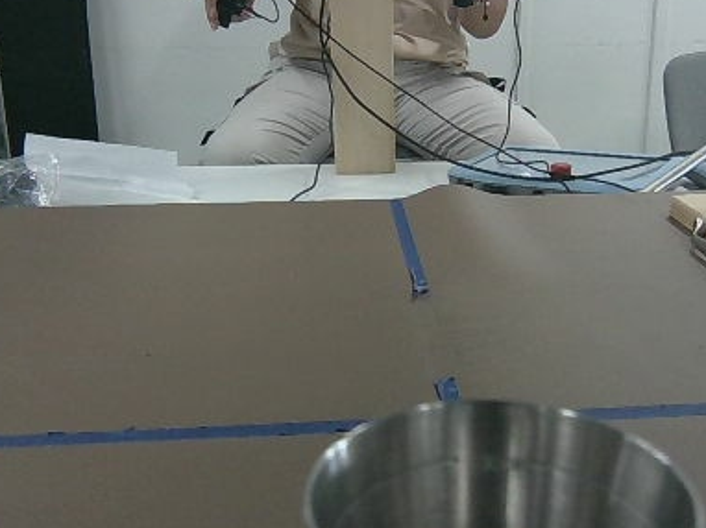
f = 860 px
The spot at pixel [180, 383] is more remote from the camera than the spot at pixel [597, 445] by 21.8 cm.
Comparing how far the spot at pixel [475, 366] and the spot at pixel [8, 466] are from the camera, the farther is the spot at pixel [475, 366].
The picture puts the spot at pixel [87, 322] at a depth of 48.6 cm.
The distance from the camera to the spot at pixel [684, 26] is 259.8 cm.
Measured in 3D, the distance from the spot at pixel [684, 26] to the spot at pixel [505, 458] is 271.7 cm.
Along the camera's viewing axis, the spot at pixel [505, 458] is 19.7 cm out.
